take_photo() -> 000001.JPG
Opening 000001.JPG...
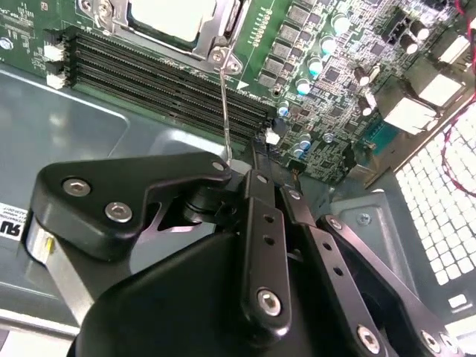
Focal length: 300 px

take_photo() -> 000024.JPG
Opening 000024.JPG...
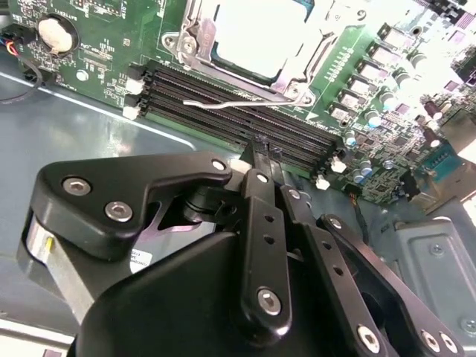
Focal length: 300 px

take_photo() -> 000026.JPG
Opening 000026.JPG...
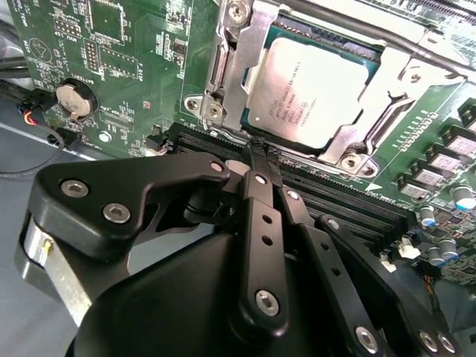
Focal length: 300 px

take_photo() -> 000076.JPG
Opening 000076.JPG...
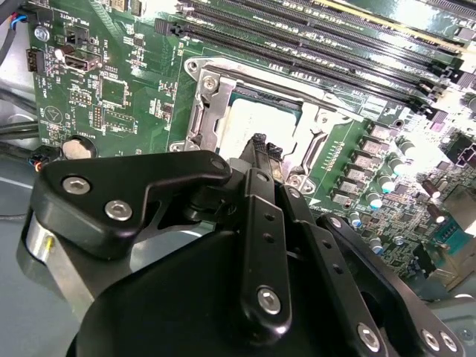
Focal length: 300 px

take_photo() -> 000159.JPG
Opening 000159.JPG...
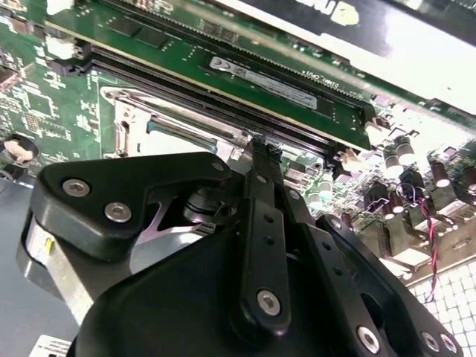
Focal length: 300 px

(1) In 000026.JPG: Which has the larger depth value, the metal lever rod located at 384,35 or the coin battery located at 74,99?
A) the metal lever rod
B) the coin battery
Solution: B
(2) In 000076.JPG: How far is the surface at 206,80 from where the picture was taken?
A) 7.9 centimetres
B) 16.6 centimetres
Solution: B
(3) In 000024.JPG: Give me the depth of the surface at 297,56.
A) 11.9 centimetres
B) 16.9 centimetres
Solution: B
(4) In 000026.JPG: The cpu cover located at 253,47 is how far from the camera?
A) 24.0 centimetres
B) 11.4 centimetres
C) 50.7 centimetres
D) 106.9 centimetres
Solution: B
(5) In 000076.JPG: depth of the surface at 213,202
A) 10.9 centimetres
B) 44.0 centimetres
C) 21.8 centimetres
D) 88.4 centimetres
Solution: A
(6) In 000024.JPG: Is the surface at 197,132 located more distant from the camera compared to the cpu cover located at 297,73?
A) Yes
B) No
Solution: A
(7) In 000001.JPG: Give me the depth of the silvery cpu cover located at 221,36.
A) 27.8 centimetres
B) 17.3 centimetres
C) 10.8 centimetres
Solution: B
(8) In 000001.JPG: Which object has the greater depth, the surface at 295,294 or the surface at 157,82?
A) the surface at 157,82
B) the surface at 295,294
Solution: A
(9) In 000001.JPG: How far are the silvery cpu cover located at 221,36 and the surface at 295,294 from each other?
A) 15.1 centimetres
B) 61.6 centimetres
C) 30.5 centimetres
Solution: A
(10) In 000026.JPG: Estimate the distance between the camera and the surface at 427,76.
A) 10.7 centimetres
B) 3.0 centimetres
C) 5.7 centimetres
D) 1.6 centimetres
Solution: A
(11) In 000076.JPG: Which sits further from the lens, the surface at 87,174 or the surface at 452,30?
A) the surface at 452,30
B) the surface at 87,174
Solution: A
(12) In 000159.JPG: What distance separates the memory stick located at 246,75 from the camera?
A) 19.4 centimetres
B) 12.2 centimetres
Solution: B
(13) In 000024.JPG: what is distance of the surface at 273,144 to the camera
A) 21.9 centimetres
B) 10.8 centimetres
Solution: A
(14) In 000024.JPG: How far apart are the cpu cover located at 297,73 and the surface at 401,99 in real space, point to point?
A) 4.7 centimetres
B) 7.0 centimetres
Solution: B
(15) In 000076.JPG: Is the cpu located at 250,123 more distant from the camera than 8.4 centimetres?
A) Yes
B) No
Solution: A
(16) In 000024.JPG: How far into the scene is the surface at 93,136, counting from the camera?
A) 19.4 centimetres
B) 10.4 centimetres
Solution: A
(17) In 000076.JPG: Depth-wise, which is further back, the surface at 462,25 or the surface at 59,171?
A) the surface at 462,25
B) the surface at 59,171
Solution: A
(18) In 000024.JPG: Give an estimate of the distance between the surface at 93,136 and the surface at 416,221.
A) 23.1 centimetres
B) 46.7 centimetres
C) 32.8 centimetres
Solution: A
